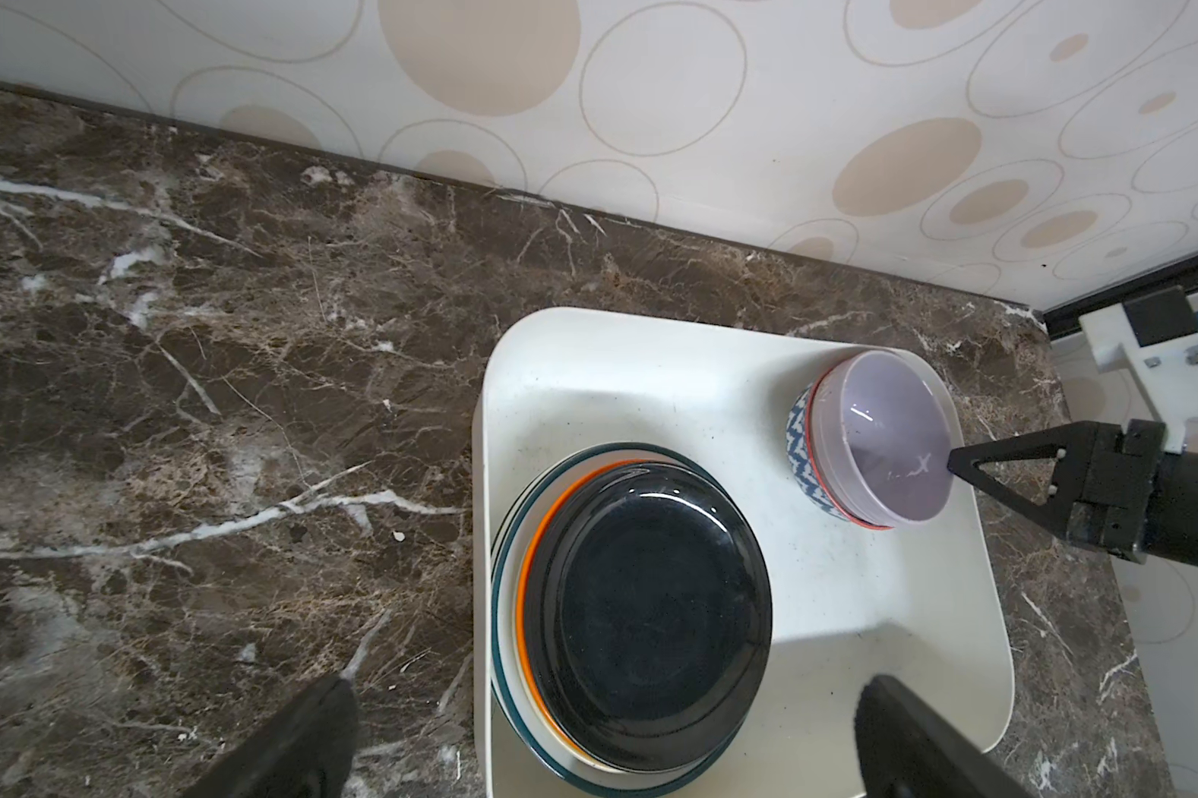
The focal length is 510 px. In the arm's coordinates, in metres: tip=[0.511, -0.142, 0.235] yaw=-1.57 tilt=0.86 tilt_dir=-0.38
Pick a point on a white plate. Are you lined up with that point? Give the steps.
White plate: pixel (513, 632)
Going straight down, the gripper lands at: (442, 634)
Offset right in the picture ≈ 0.027 m
Offset up in the picture ≈ 0.003 m
Picture right, in the arm's axes = (cos(yaw), sin(yaw)) = (cos(-1.57), sin(-1.57)) = (0.001, -1.000)
Picture up, in the arm's axes = (-sin(yaw), cos(yaw)) = (1.000, 0.001)
Move = offset right × picture right + offset up × picture up = 0.027 × (0.001, -1.000) + 0.003 × (1.000, 0.001) = (0.003, -0.027) m
Target = tip + move = (0.511, -0.142) + (0.003, -0.027) = (0.514, -0.169) m
Distance to move = √(0.003² + (-0.027)²) = 0.027 m
Lined up (within 0.02 m)? 0.027 ≥ 0.02, so no
